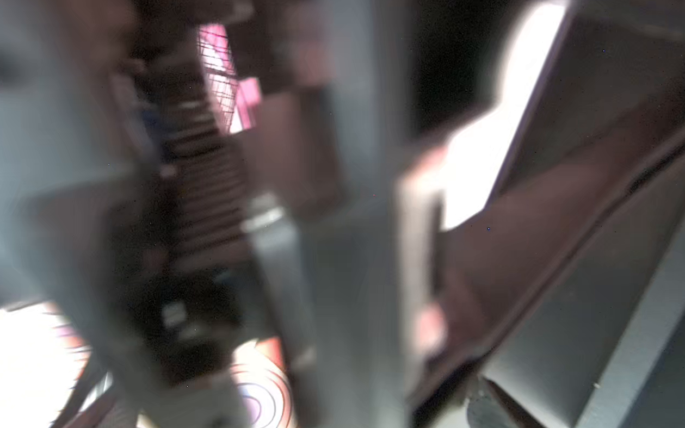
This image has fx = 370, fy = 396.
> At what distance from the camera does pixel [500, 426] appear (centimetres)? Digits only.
9.0
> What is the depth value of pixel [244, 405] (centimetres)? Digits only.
6.2
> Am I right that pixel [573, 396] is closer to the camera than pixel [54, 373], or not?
yes
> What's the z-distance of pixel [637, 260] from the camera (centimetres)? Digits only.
25.9
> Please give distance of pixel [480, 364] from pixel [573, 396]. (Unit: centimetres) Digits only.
26.5
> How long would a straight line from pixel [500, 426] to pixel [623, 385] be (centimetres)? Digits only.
22.3
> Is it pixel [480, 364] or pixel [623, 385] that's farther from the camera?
pixel [623, 385]
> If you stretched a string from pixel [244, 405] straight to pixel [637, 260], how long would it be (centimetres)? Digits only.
28.2
